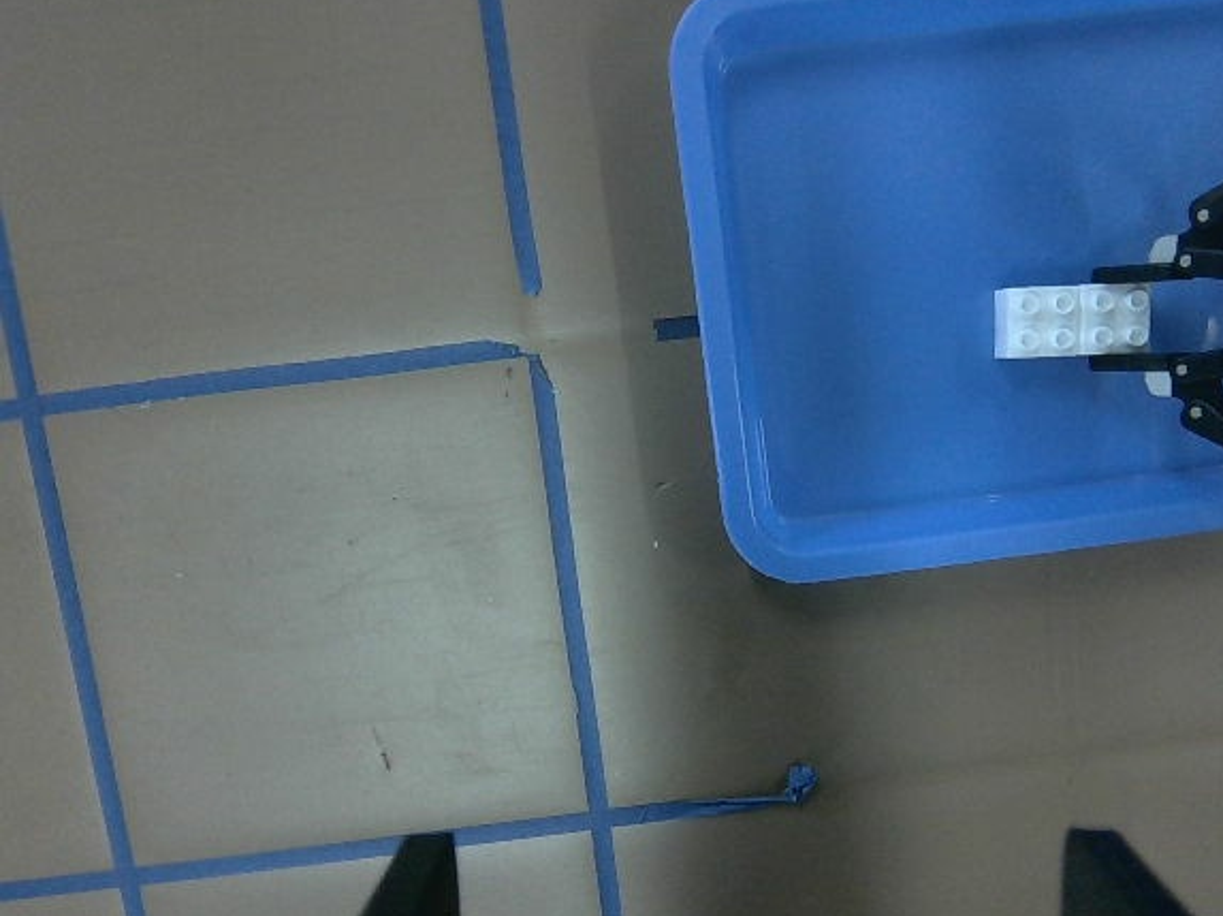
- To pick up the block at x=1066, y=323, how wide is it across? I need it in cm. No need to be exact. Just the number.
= 3
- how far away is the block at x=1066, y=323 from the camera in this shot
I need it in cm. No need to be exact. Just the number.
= 45
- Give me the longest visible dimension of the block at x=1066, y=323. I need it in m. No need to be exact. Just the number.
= 0.07
